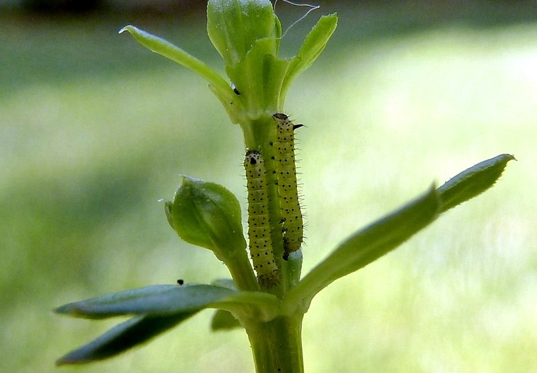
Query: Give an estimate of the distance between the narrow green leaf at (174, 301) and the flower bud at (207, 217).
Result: 11 millimeters.
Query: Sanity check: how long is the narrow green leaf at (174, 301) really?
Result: 18 millimeters.
